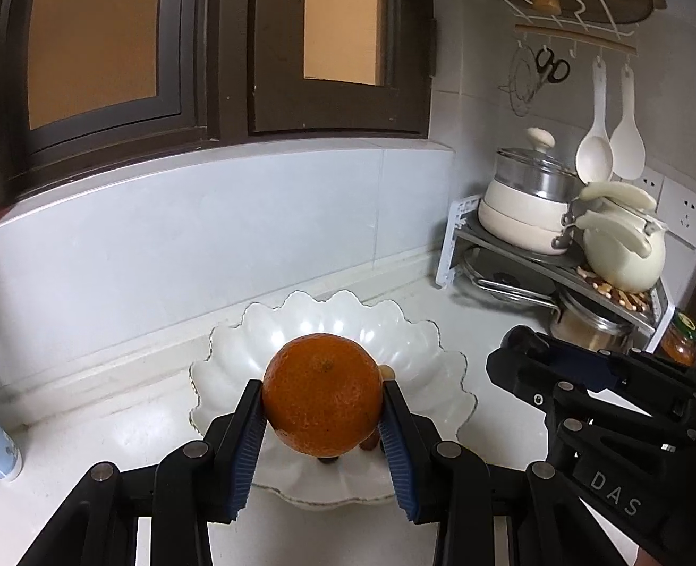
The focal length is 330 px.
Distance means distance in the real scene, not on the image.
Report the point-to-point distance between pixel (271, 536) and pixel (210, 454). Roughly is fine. 23 centimetres
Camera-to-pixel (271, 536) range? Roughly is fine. 21 centimetres
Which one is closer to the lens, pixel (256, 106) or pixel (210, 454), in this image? pixel (210, 454)
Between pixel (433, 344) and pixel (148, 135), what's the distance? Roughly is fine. 46 centimetres
